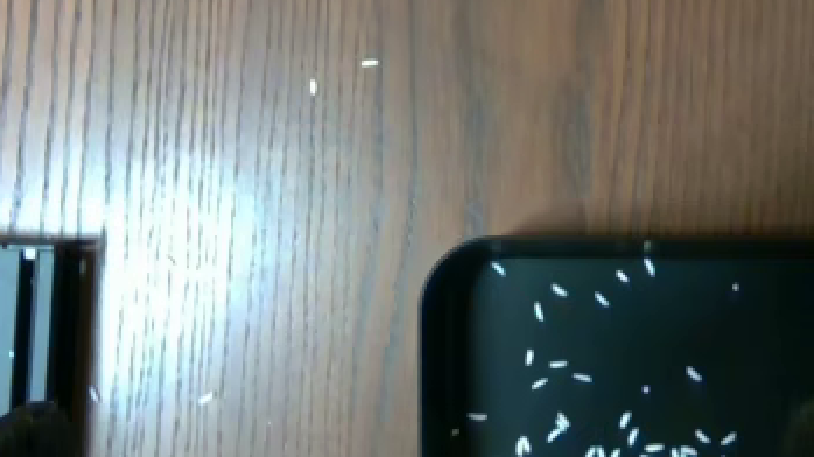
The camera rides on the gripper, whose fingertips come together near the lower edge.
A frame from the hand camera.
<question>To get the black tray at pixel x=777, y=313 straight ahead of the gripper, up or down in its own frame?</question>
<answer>down</answer>
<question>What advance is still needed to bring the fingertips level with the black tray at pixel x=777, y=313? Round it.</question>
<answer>approximately 16 centimetres</answer>
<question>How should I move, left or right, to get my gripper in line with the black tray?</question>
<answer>right</answer>
